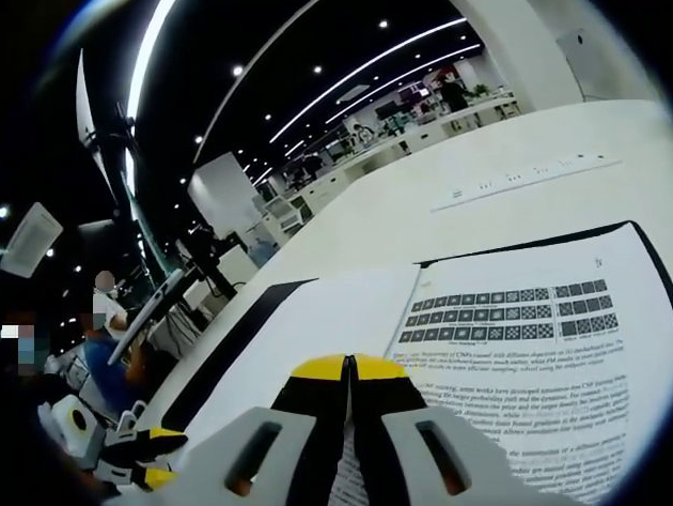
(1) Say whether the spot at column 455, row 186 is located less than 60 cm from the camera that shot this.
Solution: yes
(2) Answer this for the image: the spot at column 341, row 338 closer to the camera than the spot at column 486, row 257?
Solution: no
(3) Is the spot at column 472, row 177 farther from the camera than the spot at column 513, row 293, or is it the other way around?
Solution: the spot at column 472, row 177
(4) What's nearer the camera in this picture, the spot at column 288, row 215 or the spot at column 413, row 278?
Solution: the spot at column 413, row 278
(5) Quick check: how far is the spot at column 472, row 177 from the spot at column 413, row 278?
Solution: 23.4 cm
